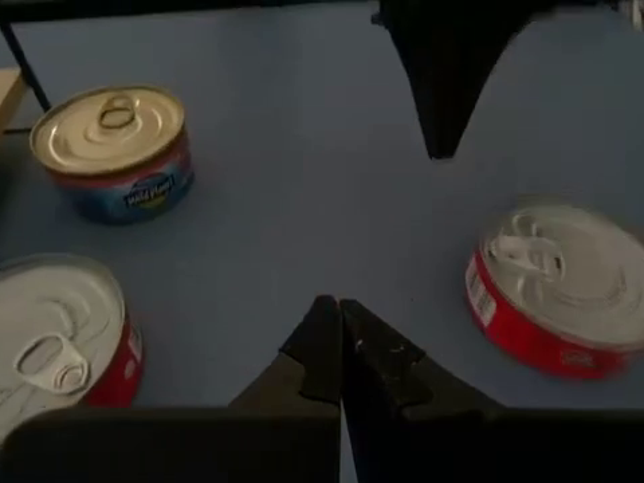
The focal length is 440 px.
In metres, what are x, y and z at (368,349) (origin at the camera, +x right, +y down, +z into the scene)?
(0.008, 0.019, 0.078)

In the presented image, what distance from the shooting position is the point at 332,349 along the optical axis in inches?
3.00

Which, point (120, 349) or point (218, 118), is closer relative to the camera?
point (120, 349)

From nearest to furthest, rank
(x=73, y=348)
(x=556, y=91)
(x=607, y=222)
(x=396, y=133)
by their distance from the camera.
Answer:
(x=73, y=348)
(x=607, y=222)
(x=396, y=133)
(x=556, y=91)

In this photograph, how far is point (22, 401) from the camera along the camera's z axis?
0.155 m

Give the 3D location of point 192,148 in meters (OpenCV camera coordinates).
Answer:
(-0.091, -0.065, 0.302)

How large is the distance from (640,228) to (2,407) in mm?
327

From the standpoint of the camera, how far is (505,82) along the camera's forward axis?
1.189 ft

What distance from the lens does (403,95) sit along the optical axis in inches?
13.72

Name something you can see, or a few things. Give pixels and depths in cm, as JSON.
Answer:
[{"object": "red-sided tin", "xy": [8, 350], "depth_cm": 16.9}]

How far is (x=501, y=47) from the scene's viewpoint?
0.670ft

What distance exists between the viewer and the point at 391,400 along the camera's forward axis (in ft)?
0.210

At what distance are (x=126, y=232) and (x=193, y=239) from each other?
0.135ft

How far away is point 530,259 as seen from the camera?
0.202 meters

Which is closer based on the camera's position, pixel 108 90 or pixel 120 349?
pixel 120 349

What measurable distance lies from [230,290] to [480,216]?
15.2 cm

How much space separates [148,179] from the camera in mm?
238

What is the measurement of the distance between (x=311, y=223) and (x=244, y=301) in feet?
0.210
